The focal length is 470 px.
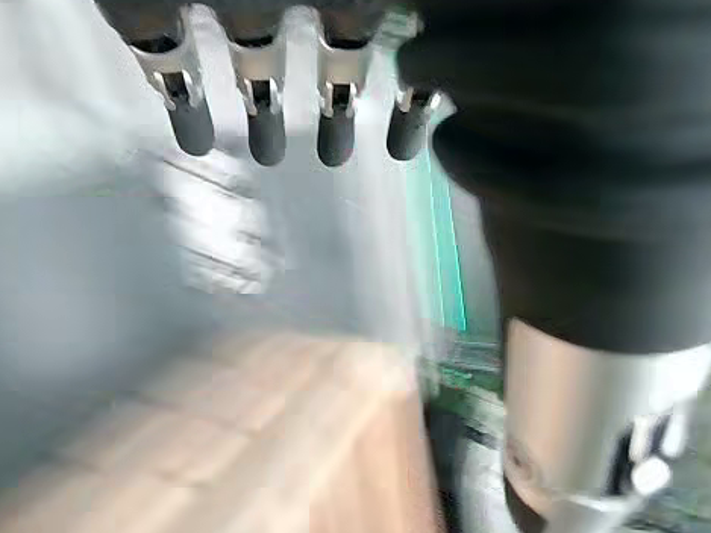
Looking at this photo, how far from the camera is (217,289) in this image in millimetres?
326

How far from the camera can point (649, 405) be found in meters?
0.091

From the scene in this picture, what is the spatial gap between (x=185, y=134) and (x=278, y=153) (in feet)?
0.109

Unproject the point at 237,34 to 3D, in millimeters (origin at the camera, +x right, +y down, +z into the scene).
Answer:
(-30, -59, 124)

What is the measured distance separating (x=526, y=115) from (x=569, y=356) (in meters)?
0.048

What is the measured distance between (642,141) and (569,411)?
5.8cm

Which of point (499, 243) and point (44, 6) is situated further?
point (44, 6)

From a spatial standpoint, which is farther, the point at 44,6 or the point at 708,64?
the point at 44,6

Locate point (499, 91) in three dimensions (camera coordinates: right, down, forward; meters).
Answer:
(0.017, -0.021, 0.061)

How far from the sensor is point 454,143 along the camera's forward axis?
0.242 feet

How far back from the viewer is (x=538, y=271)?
80 mm

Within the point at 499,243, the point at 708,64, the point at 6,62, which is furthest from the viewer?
the point at 6,62

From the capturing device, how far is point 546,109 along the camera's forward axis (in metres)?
0.059

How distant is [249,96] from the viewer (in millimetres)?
150

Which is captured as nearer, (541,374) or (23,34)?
(541,374)

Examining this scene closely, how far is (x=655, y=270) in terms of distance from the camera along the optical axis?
0.236ft

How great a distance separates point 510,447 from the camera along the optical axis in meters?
0.116

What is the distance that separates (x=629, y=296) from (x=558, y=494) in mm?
61

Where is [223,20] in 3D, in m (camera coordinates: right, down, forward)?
(-0.030, -0.055, 0.109)

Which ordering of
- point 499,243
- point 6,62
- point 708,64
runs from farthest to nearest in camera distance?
point 6,62, point 499,243, point 708,64

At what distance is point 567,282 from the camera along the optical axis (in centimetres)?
7.8

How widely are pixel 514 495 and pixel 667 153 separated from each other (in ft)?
0.324
